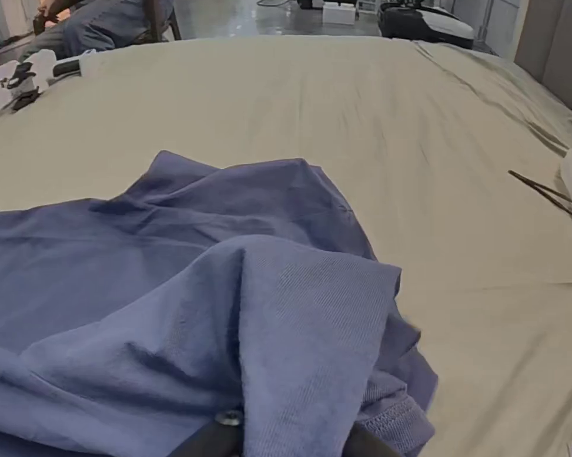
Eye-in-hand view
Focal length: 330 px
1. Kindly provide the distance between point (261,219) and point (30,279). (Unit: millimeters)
Approx. 236 millimeters.
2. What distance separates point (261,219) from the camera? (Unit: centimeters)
Approx. 28.6 centimeters.
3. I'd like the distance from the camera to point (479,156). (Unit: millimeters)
Approx. 387 millimeters.
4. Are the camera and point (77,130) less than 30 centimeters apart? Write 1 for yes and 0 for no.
0
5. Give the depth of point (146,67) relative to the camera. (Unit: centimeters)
Approx. 65.1 centimeters.
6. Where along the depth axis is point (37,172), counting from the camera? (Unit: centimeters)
Approx. 38.7 centimeters.
